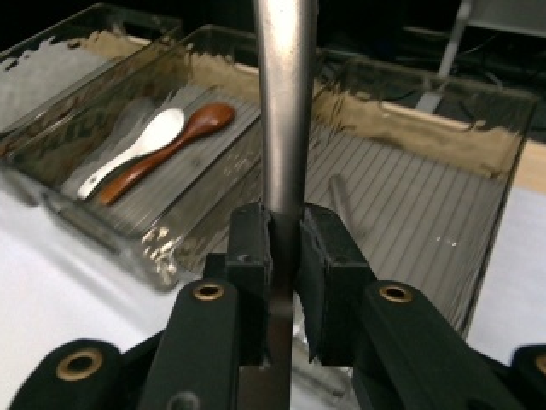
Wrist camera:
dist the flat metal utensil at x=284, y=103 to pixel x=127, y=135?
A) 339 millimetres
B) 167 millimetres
A
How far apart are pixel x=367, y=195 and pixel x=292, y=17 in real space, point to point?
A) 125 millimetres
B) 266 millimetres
B
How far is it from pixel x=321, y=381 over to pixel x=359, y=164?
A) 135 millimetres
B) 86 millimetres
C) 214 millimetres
C
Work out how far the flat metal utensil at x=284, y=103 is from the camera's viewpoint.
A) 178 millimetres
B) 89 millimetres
B
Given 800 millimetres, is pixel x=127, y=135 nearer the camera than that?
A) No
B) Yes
B
